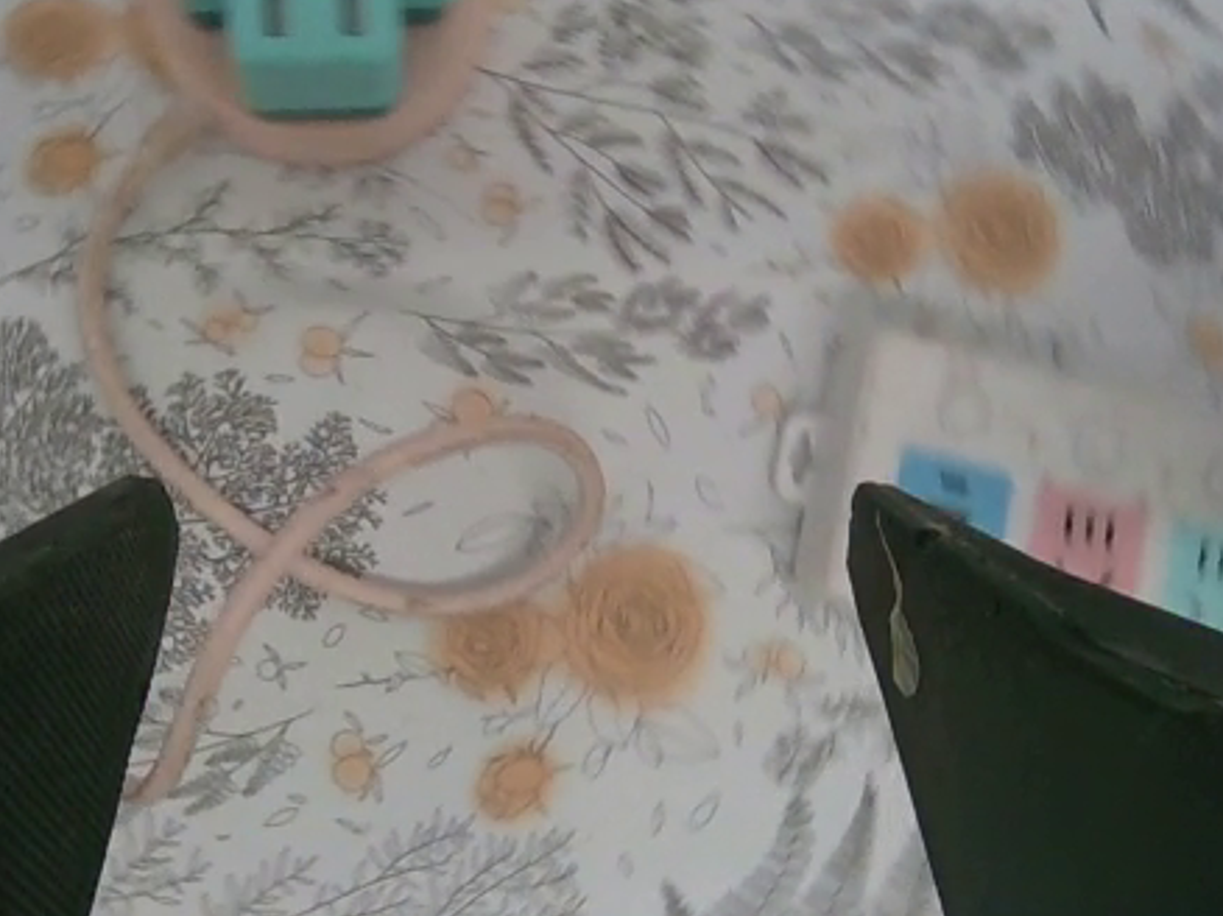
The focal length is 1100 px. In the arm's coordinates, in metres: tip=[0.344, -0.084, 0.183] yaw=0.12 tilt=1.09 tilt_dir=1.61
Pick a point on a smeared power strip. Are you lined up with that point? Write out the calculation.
Smeared power strip: pixel (1123, 526)
Going straight down, the gripper lands at: (421, 550)
Gap right in the image: about 0.198 m
Gap up in the image: about 0.006 m
Image right, in the arm's axes = (cos(yaw), sin(yaw)) = (cos(0.12), sin(0.12)) = (0.993, 0.120)
Image up, in the arm's axes = (-sin(yaw), cos(yaw)) = (-0.120, 0.993)
Move = gap right * image right + gap up * image up = 0.198 * (0.993, 0.120) + 0.006 * (-0.120, 0.993) = (0.196, 0.030) m
New position = tip + move = (0.344, -0.084) + (0.196, 0.030) = (0.540, -0.054) m
Length of the move = sqrt(0.196^2 + 0.030^2) = 0.198 m
Lined up (within 0.02 m)? 0.198 >= 0.02, so no
